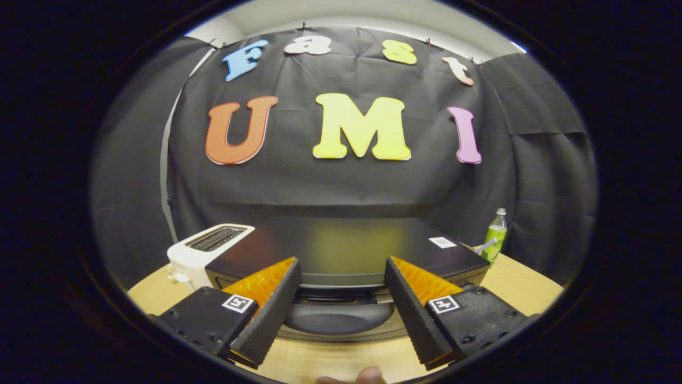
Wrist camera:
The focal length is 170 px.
Question: Depth reading at the spot at [384, 93], in inches? Roughly is fine.
Answer: 22

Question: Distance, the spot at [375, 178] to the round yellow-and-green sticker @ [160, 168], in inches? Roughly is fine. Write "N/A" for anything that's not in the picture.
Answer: N/A

Question: Locate a white sticker and estimate the distance from the camera (inches). Write "N/A" for anything that's not in the picture.
Answer: [442, 242], 8 in

Question: Where in the image do you see the white slot toaster, and how far from the camera (in inches)? Write "N/A" for anything that's not in the picture.
Answer: [205, 250], 8 in

Question: Tell me the distance from the camera to the spot at [246, 142]. Use inches. Roughly is fine.
Answer: 20

